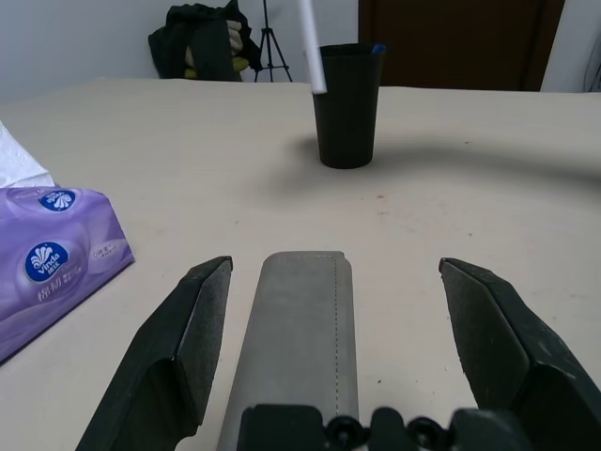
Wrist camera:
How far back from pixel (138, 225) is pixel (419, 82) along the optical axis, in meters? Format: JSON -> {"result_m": 1.715}
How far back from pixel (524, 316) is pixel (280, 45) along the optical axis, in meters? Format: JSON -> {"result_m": 2.219}
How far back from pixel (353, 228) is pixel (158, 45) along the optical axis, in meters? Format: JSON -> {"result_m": 1.310}
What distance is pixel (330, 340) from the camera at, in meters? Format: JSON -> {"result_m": 0.179}
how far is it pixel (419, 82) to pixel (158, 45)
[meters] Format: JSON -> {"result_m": 1.361}
